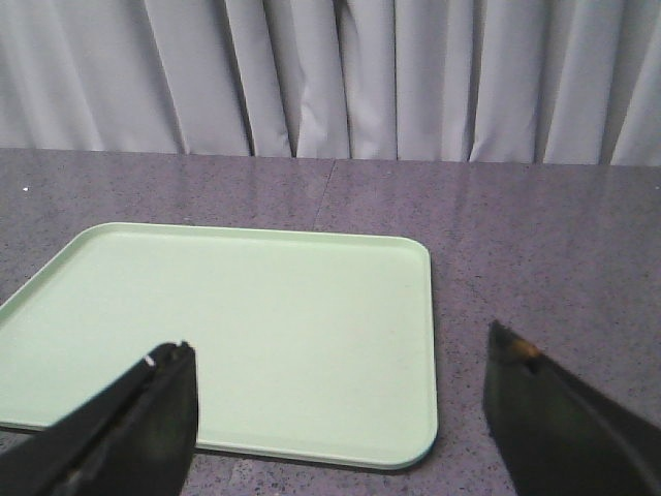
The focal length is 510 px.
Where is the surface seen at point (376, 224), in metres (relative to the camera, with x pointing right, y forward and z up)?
(0.057, 0.586, 0.013)

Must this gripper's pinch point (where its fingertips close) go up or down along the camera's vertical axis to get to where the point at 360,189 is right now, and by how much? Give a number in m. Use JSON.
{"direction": "up", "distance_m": 0.093}

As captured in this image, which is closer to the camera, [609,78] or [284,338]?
[284,338]

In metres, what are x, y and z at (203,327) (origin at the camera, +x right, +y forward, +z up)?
(-0.105, 0.434, -0.077)

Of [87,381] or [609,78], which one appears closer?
[87,381]

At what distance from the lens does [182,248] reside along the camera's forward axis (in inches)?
21.46

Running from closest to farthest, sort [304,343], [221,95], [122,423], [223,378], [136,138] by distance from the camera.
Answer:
[122,423]
[223,378]
[304,343]
[221,95]
[136,138]

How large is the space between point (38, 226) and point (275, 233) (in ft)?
0.961

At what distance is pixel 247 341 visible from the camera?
0.417 metres

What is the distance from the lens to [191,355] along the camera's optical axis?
0.113 metres

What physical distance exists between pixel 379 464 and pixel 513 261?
0.906ft

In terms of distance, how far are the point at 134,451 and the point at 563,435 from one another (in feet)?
0.228

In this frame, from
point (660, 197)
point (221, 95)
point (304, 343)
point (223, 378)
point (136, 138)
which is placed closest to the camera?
point (223, 378)

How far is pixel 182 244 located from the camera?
552 millimetres

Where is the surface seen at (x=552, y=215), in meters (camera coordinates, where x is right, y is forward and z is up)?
(0.260, 0.592, 0.024)

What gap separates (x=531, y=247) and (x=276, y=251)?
0.876ft

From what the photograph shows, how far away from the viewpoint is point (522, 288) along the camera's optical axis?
0.475 metres

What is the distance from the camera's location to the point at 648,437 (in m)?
0.072

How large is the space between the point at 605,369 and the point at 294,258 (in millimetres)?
286

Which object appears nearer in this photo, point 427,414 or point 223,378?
point 427,414

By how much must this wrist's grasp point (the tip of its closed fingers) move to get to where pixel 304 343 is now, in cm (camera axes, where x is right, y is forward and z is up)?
(-2.2, 29.8, -5.6)

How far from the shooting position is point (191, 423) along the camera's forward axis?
112mm

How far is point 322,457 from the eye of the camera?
0.322m

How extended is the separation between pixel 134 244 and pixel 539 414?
20.88 inches

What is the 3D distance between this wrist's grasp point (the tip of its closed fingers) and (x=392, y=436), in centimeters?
24.9

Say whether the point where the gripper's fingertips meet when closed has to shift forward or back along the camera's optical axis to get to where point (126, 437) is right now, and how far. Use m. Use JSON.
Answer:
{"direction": "back", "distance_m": 0.034}

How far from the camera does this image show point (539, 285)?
1.572 feet
